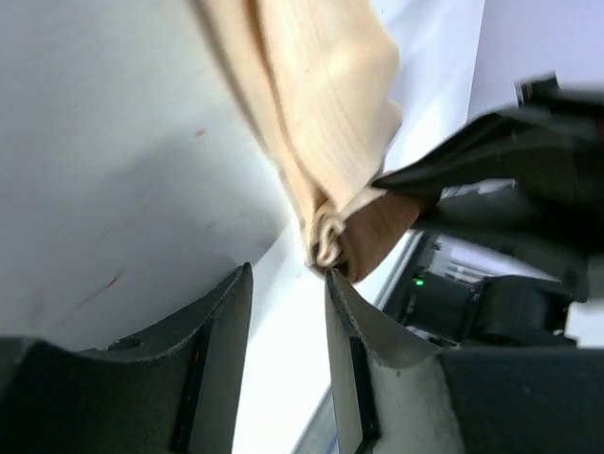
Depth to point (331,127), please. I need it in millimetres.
161 mm
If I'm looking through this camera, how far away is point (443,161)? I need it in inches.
7.6 in
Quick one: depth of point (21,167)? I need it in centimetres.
7.5 cm
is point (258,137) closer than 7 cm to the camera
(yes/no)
No
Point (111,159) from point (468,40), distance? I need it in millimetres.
415 mm
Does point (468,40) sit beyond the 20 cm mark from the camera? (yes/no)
Yes
